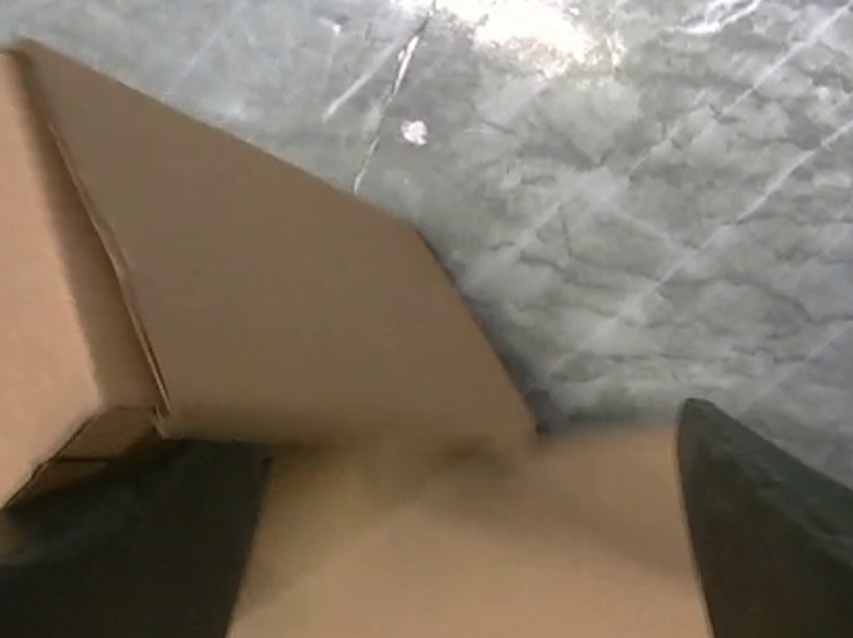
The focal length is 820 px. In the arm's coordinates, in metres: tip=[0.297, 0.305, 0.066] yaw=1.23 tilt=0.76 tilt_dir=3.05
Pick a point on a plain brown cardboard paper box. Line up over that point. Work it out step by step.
Plain brown cardboard paper box: at (86, 276)
Spot straight below the gripper: (485, 404)
Gap right in the picture ≈ -0.030 m
Gap up in the picture ≈ 0.031 m
Picture right, in the arm's axes = (cos(yaw), sin(yaw)) = (cos(1.23), sin(1.23)) = (0.334, 0.942)
Picture up, in the arm's axes = (-sin(yaw), cos(yaw)) = (-0.942, 0.334)
Move = gap right * picture right + gap up * picture up = -0.030 * (0.334, 0.942) + 0.031 * (-0.942, 0.334) = (-0.039, -0.018) m
Goal = tip + move = (0.297, 0.305) + (-0.039, -0.018) = (0.258, 0.287) m
Length of the move = sqrt((-0.039)^2 + (-0.018)^2) = 0.043 m
Lined up before moving (within 0.02 m)? 0.043 >= 0.02, so no
